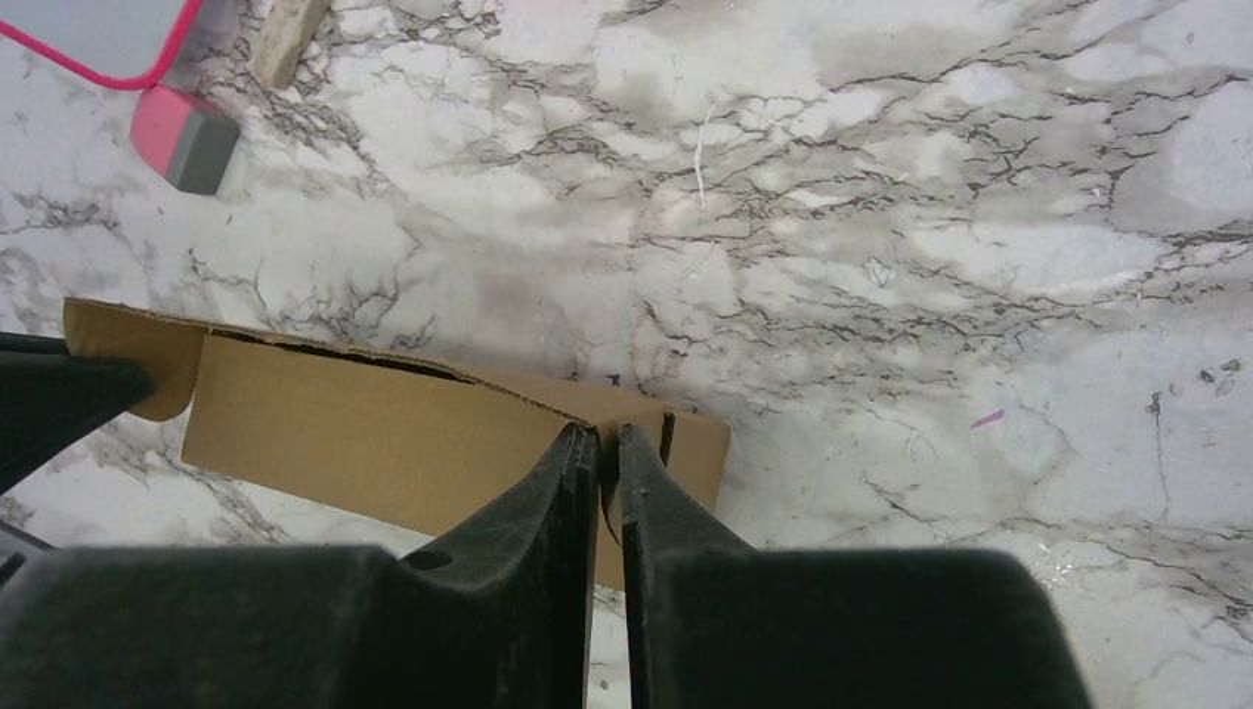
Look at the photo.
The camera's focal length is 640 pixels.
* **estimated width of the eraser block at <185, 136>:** 0.054 m
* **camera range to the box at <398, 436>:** 0.200 m
